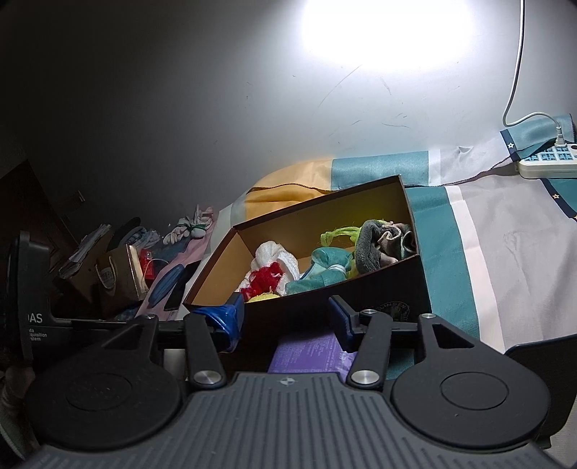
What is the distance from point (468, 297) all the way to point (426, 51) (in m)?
0.491

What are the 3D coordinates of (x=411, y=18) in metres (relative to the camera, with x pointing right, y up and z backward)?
(0.255, 0.452, -0.379)

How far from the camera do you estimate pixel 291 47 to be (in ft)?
1.699

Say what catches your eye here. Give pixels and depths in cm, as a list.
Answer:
- purple packet (307, 355): 25.5 cm

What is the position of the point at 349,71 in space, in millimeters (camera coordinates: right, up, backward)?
(135, 363, -511)

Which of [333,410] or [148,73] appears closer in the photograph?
[333,410]

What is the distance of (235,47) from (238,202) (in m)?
0.413

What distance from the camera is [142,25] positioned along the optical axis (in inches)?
22.38

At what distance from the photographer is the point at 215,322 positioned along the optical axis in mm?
99

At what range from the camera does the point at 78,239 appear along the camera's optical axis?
182.9 centimetres

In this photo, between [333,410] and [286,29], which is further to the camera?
[286,29]

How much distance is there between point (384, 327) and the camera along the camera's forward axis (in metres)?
0.085

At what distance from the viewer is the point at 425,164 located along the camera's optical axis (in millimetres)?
518

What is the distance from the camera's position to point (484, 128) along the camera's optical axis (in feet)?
1.479

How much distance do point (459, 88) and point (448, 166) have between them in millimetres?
181

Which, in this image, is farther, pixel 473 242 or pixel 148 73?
pixel 148 73

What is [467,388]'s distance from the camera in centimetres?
4.5

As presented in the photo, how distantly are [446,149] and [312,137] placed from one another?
0.330m
